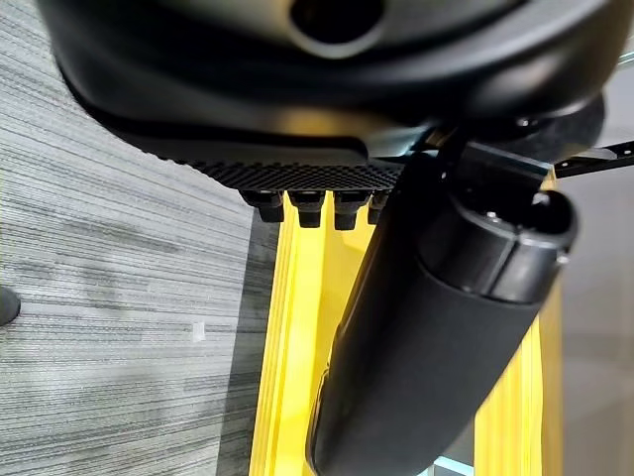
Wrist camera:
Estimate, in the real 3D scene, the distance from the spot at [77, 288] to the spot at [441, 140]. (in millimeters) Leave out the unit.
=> 611
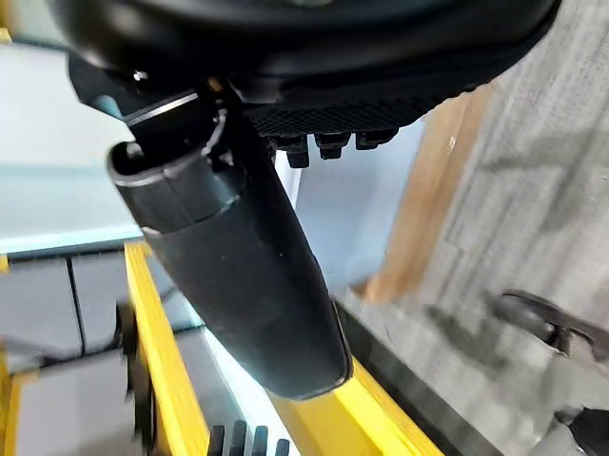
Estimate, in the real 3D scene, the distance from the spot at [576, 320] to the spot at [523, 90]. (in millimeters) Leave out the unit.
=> 444
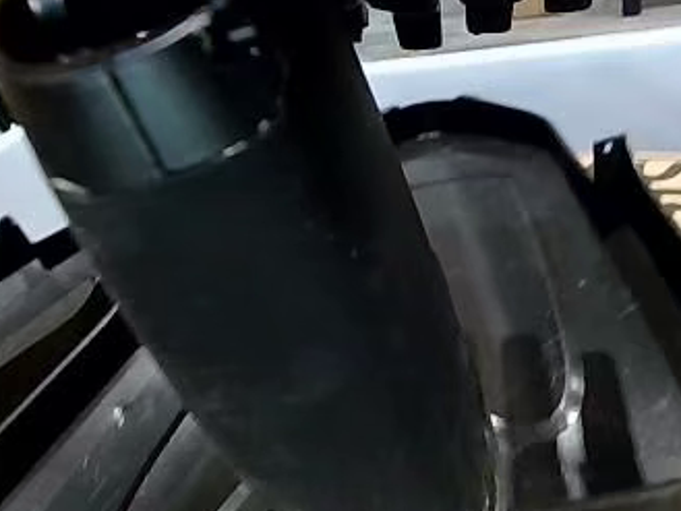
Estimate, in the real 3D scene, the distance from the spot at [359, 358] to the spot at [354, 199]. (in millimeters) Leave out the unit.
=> 19
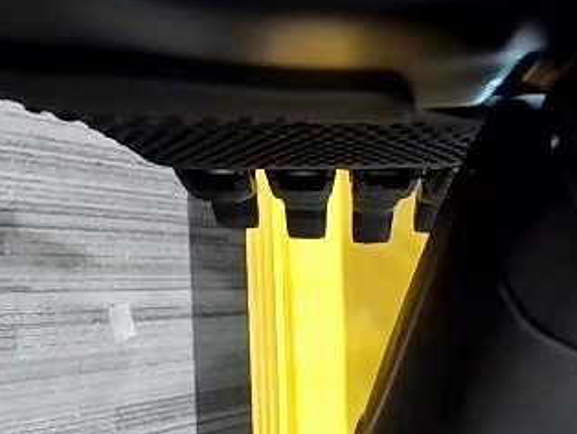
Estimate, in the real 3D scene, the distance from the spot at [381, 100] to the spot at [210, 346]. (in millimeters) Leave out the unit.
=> 665
